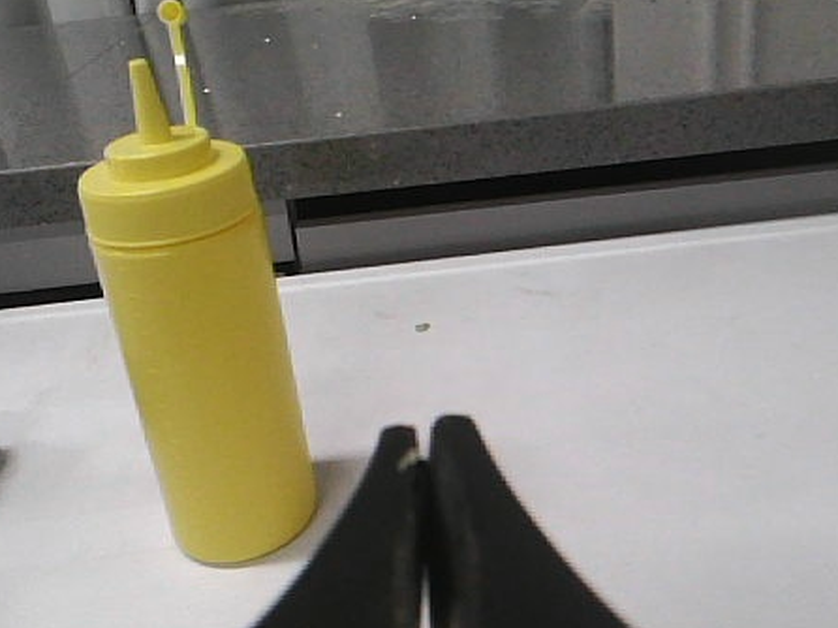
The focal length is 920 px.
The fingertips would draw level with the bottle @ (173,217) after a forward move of 7.8 in.
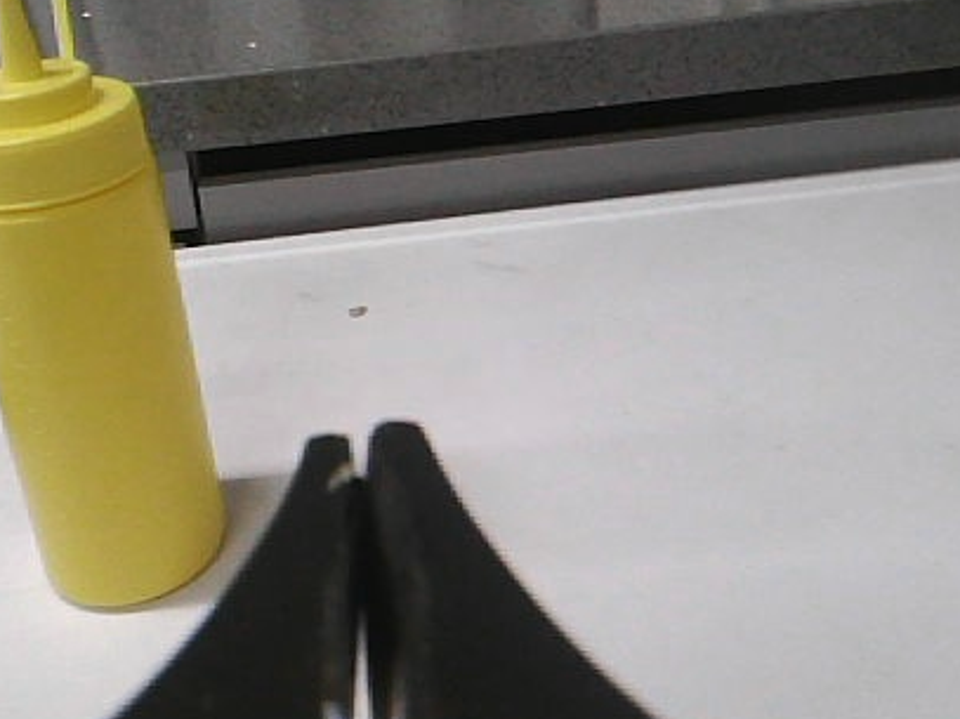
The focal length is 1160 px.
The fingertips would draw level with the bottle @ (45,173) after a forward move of 7.8 in.
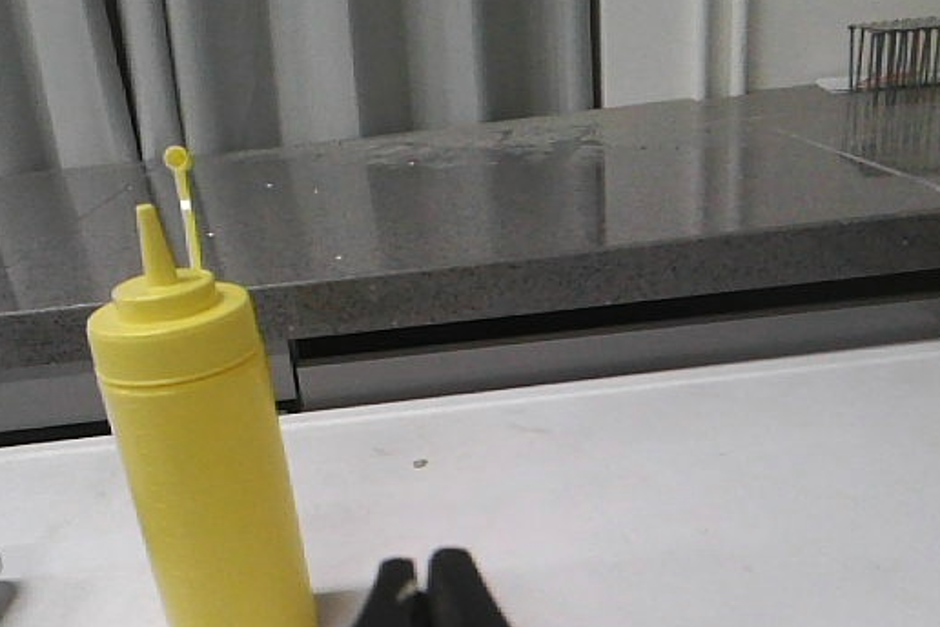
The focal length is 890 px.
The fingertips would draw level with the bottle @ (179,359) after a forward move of 7.8 in.
